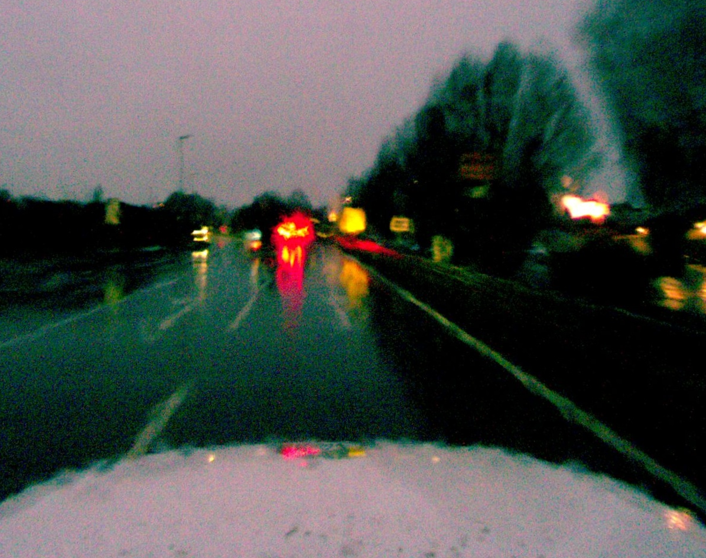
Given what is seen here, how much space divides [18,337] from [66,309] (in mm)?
27622

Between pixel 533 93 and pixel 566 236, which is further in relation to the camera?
pixel 566 236

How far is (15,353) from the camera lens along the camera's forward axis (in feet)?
23.2

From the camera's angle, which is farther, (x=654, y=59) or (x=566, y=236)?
(x=566, y=236)

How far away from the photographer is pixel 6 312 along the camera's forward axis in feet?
102

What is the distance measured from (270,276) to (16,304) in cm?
1431

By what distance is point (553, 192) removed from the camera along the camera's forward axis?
62.9ft

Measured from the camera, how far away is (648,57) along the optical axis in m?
7.68

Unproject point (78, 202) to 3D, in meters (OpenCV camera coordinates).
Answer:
(-16.57, -4.53, 33.02)

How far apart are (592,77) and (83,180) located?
1261 inches

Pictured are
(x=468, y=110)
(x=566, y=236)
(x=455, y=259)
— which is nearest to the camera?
(x=455, y=259)

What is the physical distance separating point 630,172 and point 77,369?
7.75m

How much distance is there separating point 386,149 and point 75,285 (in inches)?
755

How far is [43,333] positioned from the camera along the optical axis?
8.52m

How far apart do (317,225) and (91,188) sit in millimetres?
23383

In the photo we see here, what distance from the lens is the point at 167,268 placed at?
40231mm

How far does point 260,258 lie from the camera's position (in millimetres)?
33225

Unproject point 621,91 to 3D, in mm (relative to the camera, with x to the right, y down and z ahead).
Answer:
(3678, -2568, 7971)

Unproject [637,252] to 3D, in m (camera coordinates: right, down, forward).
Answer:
(10.16, -1.02, 21.44)

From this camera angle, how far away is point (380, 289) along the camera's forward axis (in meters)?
46.8

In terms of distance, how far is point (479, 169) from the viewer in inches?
479

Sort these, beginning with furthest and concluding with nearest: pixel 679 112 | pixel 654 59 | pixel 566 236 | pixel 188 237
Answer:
pixel 188 237 → pixel 566 236 → pixel 679 112 → pixel 654 59
